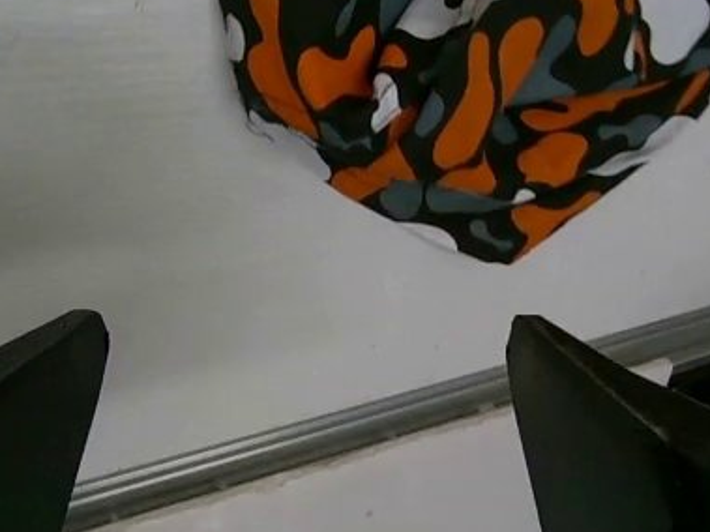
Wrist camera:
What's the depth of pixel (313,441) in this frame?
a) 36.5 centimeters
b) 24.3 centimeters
a

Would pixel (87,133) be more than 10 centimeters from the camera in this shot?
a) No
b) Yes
b

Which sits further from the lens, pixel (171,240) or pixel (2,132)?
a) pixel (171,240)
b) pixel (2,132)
a

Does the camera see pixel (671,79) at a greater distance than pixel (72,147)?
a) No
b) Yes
b

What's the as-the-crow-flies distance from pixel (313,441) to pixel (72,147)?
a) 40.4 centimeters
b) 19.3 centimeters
b

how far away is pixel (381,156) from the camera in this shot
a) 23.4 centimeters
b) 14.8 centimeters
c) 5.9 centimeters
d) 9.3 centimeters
a

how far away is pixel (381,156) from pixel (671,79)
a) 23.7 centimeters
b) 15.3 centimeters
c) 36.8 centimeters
b

